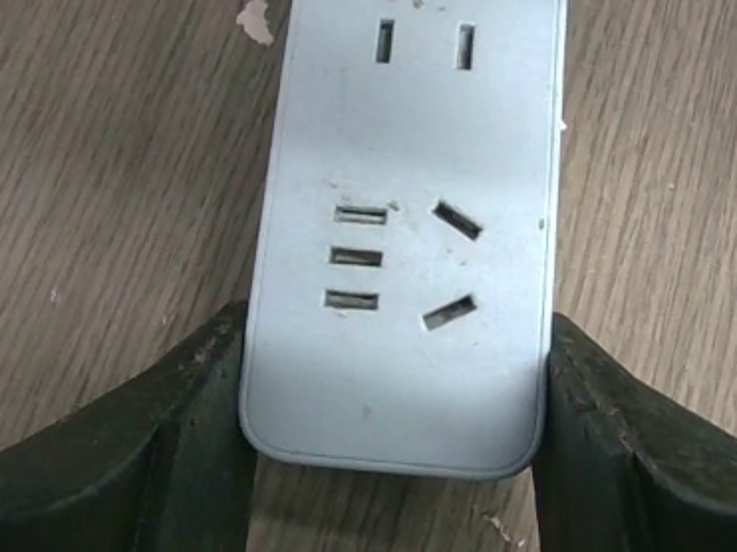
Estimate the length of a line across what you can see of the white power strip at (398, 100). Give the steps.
Real span ≈ 4.3 cm
Edges: (280, 91), (559, 113)
Apparent span = √((559 - 280)² + (113 - 91)²) = 280 px
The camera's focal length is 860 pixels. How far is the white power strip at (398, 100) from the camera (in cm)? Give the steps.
Depth = focal length × real span / apparent span = 860 × 4.3 / 280 = 13.2 cm
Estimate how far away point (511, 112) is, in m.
0.130
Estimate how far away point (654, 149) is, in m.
0.175
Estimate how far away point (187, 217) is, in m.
0.155
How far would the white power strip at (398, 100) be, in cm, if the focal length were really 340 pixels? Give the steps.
Depth = focal length × real span / apparent span = 340 × 4.3 / 280 = 5.2 cm
